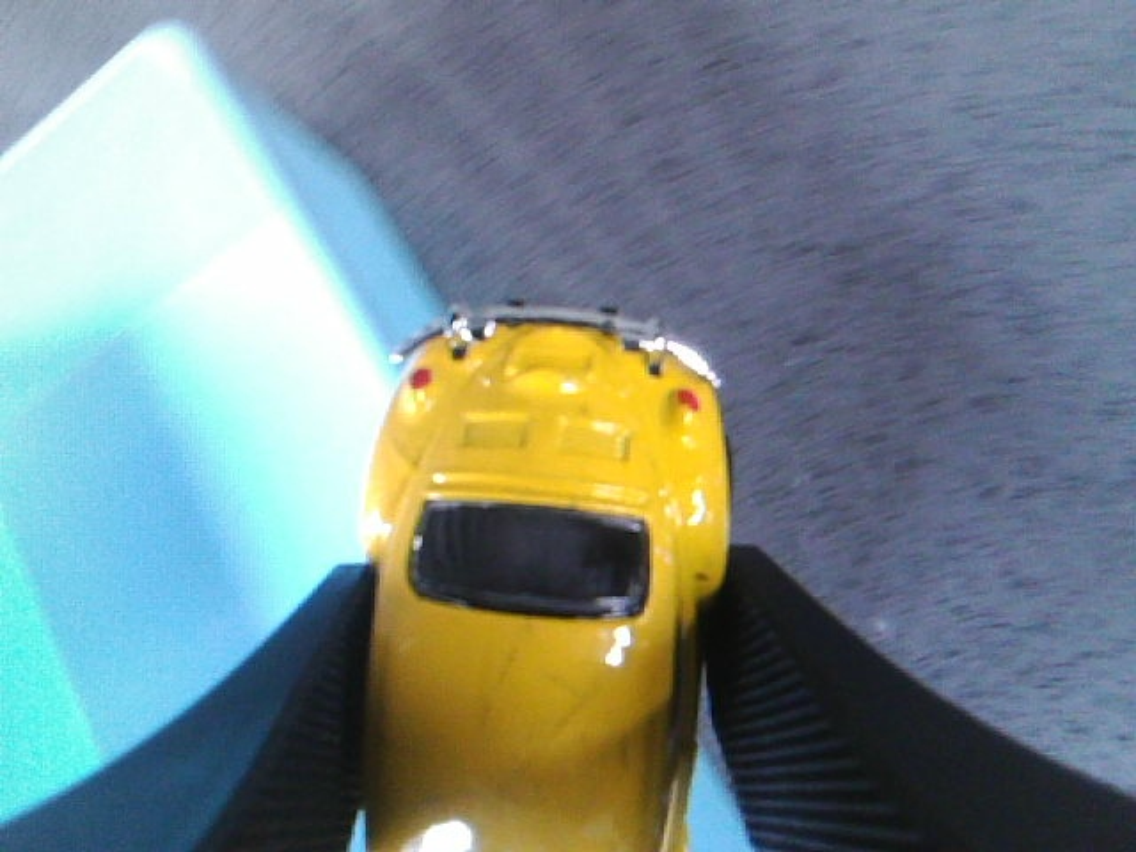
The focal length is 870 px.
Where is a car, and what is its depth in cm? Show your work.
Position in the image: (545, 501)
Edges: (378, 577), (721, 577)
Apparent size = 721 − 378 = 343 px
Real size ≈ 4.2 cm
Depth = focal length × real size / apparent size = 870 × 4.2 / 343 = 10.7 cm
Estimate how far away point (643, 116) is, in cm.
31.4
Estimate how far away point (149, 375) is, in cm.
36.0
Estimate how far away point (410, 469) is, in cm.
10.4
